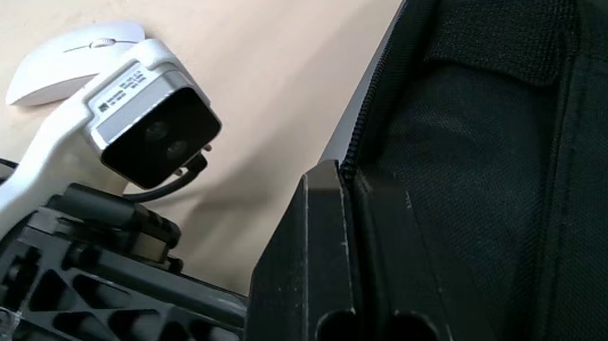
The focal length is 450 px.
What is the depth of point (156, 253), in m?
0.149
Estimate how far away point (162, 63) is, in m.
0.150
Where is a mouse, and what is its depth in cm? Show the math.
Location: (56, 70)
Edge pixels: (6, 103), (129, 21)
Size in the image = √((129 − 6)² + (103 − 21)²) = 148 px
Actual size ≈ 10.5 cm
Depth = focal length × actual size / size in the image = 450 × 10.5 / 148 = 31.9 cm
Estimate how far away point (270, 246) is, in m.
0.071
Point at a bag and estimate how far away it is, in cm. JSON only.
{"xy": [515, 112], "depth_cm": 11.7}
